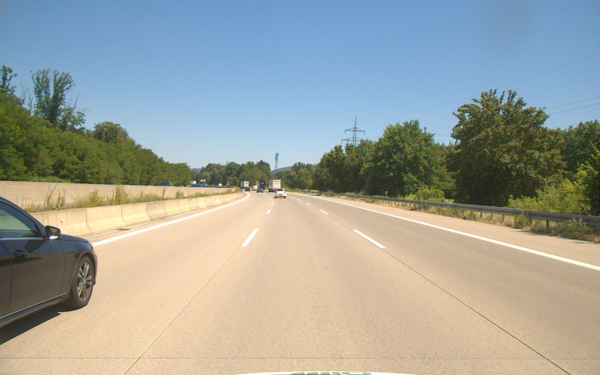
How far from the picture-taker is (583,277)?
8.95 m

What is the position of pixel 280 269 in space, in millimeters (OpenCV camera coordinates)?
(-475, 1551, 9699)

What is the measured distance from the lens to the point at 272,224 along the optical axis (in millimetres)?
21842

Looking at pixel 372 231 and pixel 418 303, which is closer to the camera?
pixel 418 303

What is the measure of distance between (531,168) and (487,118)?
6.60 meters

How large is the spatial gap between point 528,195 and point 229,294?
2895cm

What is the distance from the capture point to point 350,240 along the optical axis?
15.2 meters

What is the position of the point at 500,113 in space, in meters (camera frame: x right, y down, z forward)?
(13.20, -4.57, 34.12)

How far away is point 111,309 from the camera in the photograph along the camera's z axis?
638 centimetres

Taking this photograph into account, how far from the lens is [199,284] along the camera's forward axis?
319 inches

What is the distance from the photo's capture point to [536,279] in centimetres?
881

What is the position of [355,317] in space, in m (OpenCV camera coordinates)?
(0.61, 1.52, 6.02)

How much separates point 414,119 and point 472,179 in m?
32.9

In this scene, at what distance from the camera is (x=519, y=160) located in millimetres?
34433

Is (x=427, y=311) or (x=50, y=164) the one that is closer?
(x=427, y=311)

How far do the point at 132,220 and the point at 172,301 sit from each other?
14910mm

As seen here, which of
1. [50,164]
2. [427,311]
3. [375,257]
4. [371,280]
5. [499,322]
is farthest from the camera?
[50,164]

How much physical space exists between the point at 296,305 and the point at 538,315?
301 centimetres

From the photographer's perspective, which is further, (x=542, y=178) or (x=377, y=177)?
(x=377, y=177)

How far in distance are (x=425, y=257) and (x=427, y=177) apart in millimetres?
57090

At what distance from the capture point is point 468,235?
1721 cm

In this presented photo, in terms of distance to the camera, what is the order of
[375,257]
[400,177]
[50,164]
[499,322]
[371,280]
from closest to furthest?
[499,322]
[371,280]
[375,257]
[400,177]
[50,164]

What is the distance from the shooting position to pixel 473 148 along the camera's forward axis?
3569cm
